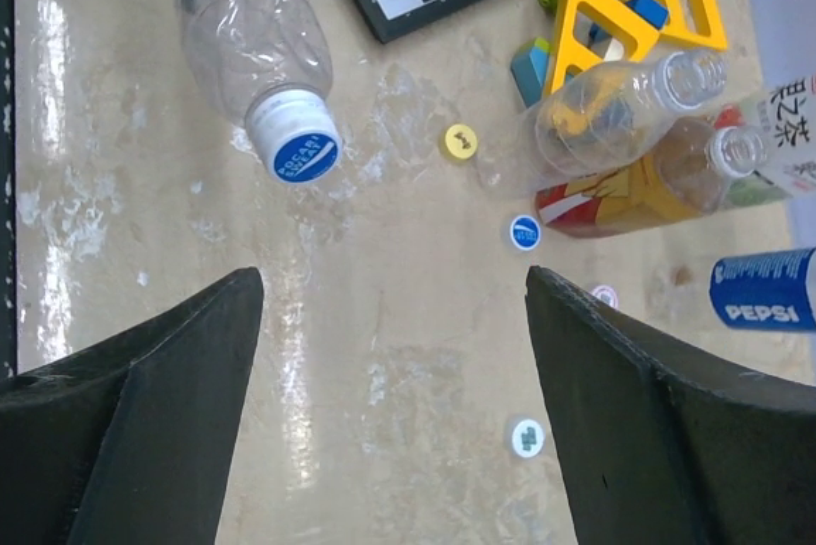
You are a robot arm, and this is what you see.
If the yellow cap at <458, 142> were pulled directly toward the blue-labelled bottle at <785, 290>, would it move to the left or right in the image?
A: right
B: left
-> A: right
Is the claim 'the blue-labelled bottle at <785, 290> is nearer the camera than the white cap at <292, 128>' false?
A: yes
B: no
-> A: yes
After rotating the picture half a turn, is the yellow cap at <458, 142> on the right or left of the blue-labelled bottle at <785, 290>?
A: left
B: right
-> B: right
